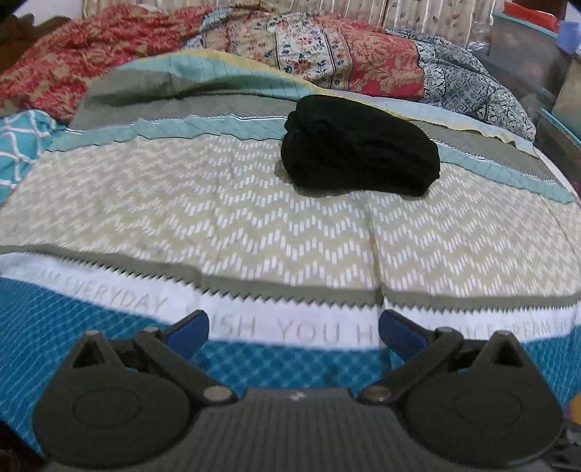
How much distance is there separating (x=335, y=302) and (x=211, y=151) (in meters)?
0.303

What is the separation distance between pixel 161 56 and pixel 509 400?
2.841 feet

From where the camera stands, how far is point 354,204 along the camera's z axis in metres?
0.351

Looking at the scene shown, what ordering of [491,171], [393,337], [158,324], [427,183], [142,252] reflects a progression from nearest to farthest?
[393,337]
[158,324]
[142,252]
[427,183]
[491,171]

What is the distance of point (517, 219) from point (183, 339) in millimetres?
516

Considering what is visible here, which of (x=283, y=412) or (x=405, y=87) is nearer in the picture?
(x=283, y=412)

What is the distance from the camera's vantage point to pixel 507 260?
0.301 metres

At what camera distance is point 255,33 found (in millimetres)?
565

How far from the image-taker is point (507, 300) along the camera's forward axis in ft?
0.854

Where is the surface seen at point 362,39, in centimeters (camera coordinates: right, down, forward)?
(17.2, -56.7, 55.2)

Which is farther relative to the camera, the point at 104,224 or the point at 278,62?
the point at 278,62

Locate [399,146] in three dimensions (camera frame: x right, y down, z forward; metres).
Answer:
(0.140, -0.144, 0.339)

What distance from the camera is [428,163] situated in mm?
347

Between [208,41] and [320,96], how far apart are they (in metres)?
0.501

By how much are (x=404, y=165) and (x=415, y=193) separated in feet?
0.175

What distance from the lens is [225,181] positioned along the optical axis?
1.147 feet

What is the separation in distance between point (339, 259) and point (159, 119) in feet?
1.638

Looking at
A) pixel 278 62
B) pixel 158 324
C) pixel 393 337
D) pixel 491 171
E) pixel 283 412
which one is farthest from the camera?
pixel 278 62

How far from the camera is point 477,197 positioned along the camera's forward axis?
0.390 meters

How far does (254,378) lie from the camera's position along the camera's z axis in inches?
7.85

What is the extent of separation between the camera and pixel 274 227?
31.0 cm

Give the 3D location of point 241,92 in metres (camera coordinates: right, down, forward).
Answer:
(-0.135, -0.371, 0.552)

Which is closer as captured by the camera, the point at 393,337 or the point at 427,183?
the point at 393,337
